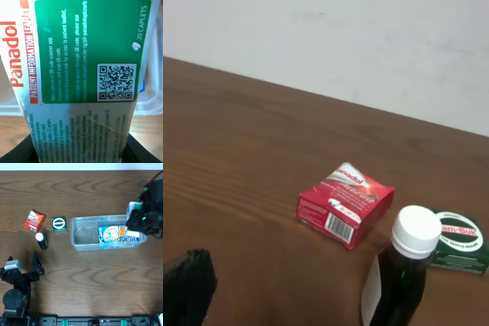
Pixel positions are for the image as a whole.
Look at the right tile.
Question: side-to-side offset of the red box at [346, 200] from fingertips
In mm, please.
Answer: Left 14 mm.

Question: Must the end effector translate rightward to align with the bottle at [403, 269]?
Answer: Yes.

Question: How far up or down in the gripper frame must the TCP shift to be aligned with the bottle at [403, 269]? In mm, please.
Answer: Down 90 mm.

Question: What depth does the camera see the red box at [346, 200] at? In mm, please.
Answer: 323 mm.

